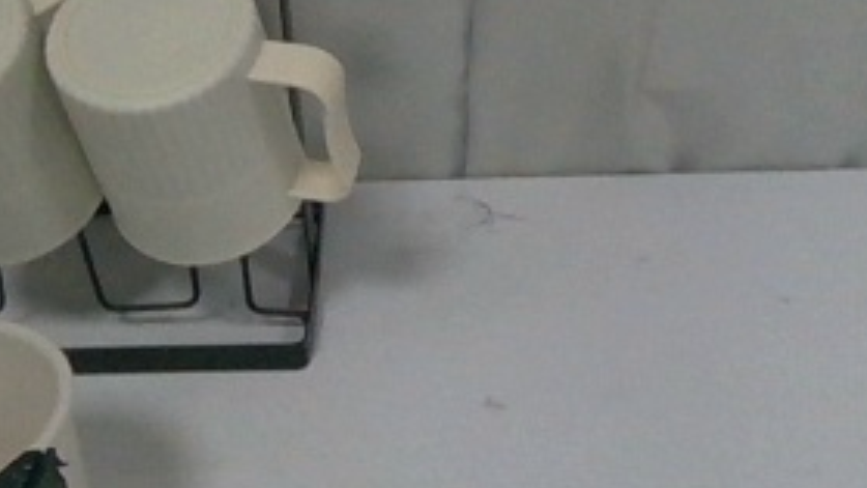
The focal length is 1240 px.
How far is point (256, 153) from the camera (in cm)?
45.2
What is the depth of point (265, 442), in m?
0.478
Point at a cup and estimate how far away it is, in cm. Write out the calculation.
Pixel: (172, 79)
Opposite edges: (88, 151), (314, 49)
Size in pixels = sqrt((314 - 88)^2 + (151 - 49)^2) = 248 px
Real size ≈ 8.7 cm
Depth = focal length * real size / size in pixels = 1240 * 8.7 / 248 = 43.5 cm
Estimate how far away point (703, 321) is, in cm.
53.8
